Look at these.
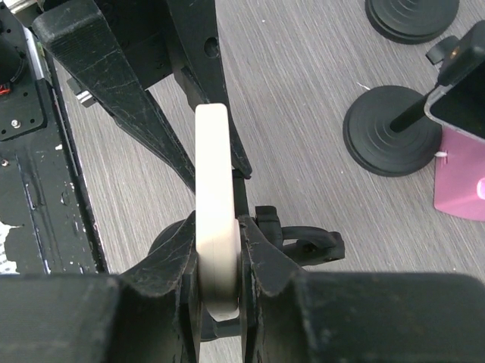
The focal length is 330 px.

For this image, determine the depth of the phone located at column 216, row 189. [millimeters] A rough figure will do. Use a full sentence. From where the picture was taken, the phone located at column 216, row 189 is about 106 millimetres away.
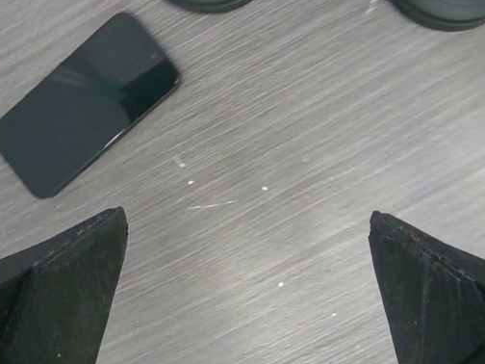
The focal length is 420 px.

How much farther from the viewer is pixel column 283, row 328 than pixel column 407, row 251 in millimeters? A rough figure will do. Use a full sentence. The front-to-back separation from pixel column 407, row 251 back to pixel column 283, row 328 is 207 millimetres.
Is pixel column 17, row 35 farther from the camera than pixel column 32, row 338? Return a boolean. True
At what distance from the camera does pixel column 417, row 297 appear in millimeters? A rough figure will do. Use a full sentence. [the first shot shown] Pixel column 417, row 297 appears at a camera distance of 34 millimetres.
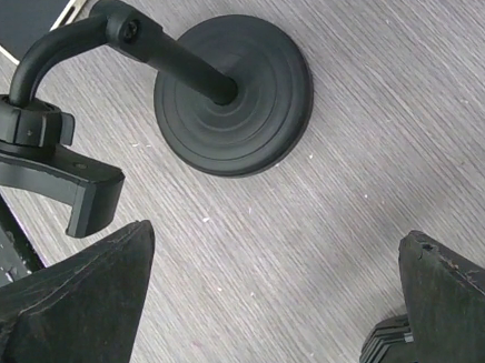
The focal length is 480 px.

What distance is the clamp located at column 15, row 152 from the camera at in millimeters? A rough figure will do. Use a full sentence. The depth of the clamp located at column 15, row 152 is 177 millimetres.
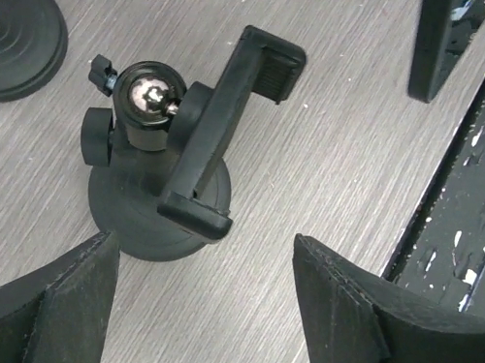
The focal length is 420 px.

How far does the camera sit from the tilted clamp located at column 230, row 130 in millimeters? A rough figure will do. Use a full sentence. The picture puts the tilted clamp located at column 230, row 130 at a depth of 140 millimetres.
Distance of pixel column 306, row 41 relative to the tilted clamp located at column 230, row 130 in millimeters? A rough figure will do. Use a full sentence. The distance from the tilted clamp located at column 230, row 130 to pixel column 306, row 41 is 278 millimetres.
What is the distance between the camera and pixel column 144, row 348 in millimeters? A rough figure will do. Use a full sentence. From where the picture was taken, pixel column 144, row 348 is about 314 millimetres away.
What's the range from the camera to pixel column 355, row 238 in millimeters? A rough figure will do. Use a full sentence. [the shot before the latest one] From the lens, pixel column 355, row 238 is about 312 millimetres away.
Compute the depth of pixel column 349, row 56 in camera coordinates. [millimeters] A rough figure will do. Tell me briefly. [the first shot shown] The depth of pixel column 349, row 56 is 426 millimetres.
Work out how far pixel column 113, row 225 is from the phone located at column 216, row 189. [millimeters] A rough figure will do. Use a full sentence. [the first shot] The estimated distance from the phone located at column 216, row 189 to pixel column 113, row 225 is 330 millimetres.
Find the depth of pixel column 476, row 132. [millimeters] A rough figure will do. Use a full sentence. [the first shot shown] The estimated depth of pixel column 476, row 132 from the camera is 244 millimetres.
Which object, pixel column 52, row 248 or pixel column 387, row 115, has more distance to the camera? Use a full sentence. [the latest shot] Comparing pixel column 52, row 248 with pixel column 387, row 115, the object at greater depth is pixel column 387, row 115.
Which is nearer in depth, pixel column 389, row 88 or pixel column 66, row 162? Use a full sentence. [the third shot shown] In the comparison between pixel column 389, row 88 and pixel column 66, row 162, the closer to the camera is pixel column 66, row 162.
